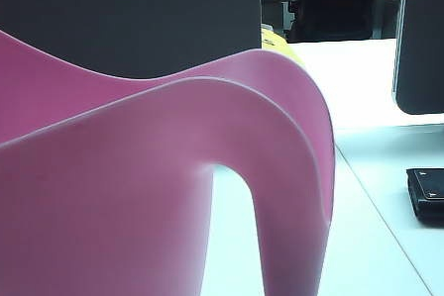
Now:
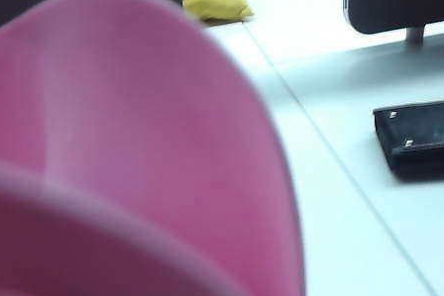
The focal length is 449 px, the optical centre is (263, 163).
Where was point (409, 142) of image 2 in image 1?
[433, 195]
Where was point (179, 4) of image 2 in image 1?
hidden
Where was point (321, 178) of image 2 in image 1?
[358, 216]
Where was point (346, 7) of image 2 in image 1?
[394, 91]
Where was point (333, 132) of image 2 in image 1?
[372, 184]
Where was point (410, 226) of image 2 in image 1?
[426, 256]
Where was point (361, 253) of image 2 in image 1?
[382, 270]
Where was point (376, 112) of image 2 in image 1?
[408, 170]
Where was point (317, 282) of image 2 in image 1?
[345, 284]
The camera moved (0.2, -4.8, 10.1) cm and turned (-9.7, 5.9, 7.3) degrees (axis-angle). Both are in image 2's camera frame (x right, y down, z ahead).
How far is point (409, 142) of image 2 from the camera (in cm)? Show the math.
In image 1: (433, 195)
Lens distortion: small
Corrected for the turn = (433, 195) rotated by (9.7, -5.9, -7.3) degrees = (381, 101)
Parallax in y = 101 − 142 = -41 px
Pixels from centre = 101 − 163 = -62 px
Depth = (focal length × move down − pixels from centre × move ahead) / parallax = (449 × (-4.8) − (-62) × 10.1) / (-41) = (-2155.2 − (-626.2)) / (-41) = -1529 / (-41) = 37.3 cm
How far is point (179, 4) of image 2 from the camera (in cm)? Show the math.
In image 1: hidden, so can't triangulate
Estimated depth ≈ 50.5 cm
